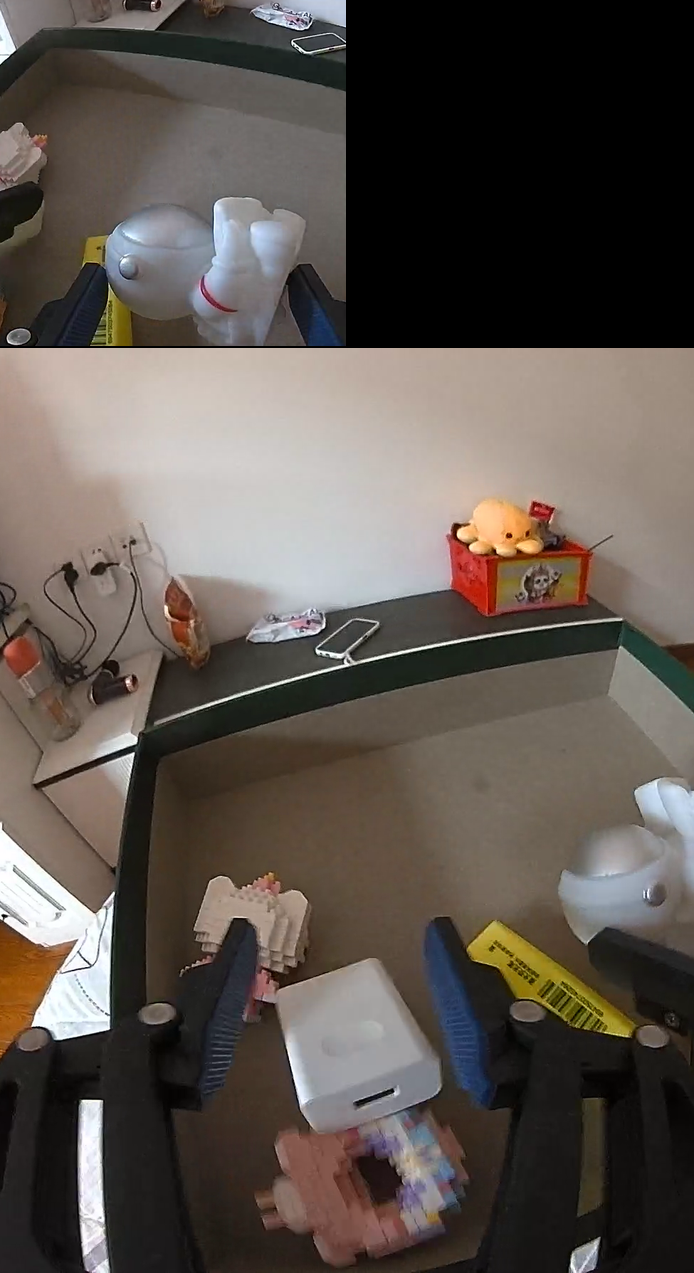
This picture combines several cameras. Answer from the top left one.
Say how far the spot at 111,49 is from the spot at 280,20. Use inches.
34.6
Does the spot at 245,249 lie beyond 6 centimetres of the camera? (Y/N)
Y
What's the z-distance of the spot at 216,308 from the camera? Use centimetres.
9.6
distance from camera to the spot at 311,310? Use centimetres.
8.6
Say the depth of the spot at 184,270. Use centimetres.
10.4
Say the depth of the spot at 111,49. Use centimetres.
22.7
